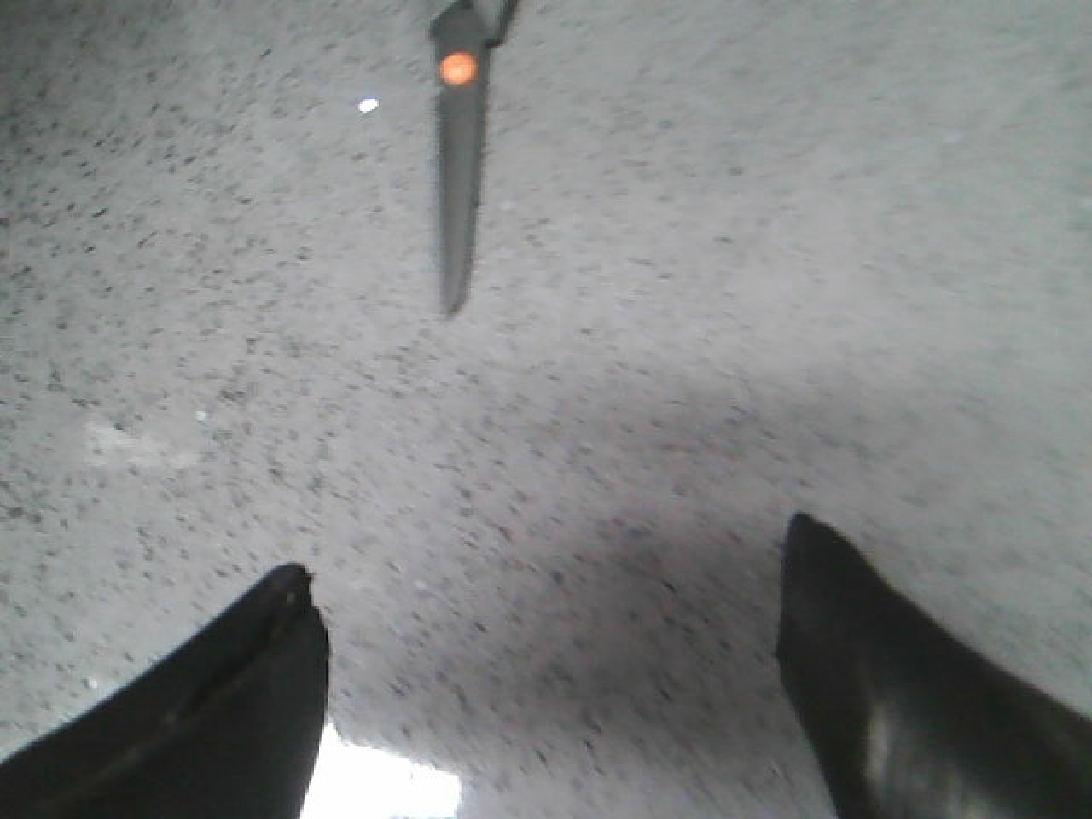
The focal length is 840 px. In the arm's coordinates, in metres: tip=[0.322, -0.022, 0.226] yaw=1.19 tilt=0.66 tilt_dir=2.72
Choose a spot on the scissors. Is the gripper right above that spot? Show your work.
Scissors: at (468, 29)
Spot straight below the gripper: (548, 637)
Gap right in the picture ≈ -0.021 m
Gap up in the picture ≈ 0.185 m
Picture right, in the arm's axes = (cos(yaw), sin(yaw)) = (cos(1.19), sin(1.19)) = (0.372, 0.928)
Picture up, in the arm's axes = (-sin(yaw), cos(yaw)) = (-0.928, 0.372)
Move = gap right × picture right + gap up × picture up = -0.021 × (0.372, 0.928) + 0.185 × (-0.928, 0.372) = (-0.179, 0.049) m
Goal = tip + move = (0.322, -0.022) + (-0.179, 0.049) = (0.143, 0.027) m
Distance to move = √((-0.179)² + 0.049²) = 0.186 m
Lined up (within 0.02 m)? 0.186 ≥ 0.02, so no
